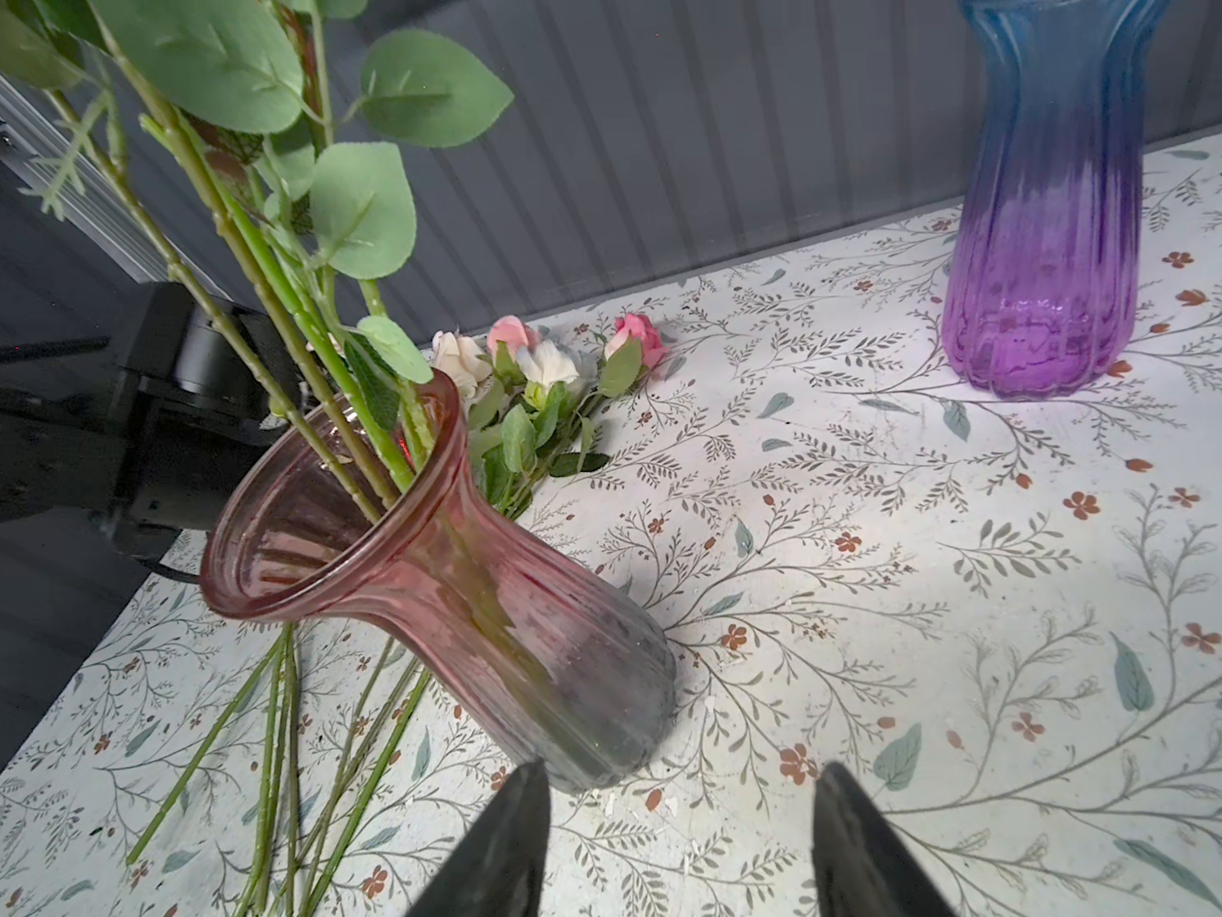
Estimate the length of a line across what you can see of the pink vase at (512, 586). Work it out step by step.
Physical size ≈ 21.5 cm
Edge pixels: (262, 458), (675, 670)
Size in the image = sqrt((675 - 262)^2 + (670 - 458)^2) = 464 px
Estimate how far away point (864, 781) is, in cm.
26.9
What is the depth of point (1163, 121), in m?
0.479
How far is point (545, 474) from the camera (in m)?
0.489
